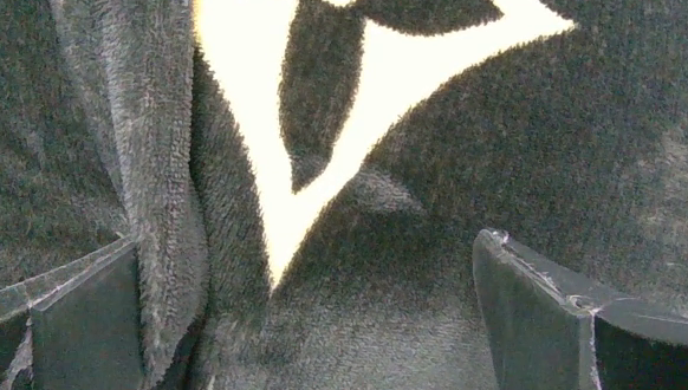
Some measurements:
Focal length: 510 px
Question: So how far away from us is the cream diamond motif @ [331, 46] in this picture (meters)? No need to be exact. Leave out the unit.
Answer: 0.15

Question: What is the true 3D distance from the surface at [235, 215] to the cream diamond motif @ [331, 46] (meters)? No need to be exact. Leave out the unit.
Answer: 0.06

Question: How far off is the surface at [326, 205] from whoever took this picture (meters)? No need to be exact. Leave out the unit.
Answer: 0.16

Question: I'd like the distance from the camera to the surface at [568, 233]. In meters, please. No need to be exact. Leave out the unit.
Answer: 0.17

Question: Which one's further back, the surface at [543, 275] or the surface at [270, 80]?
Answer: surface at [270, 80]

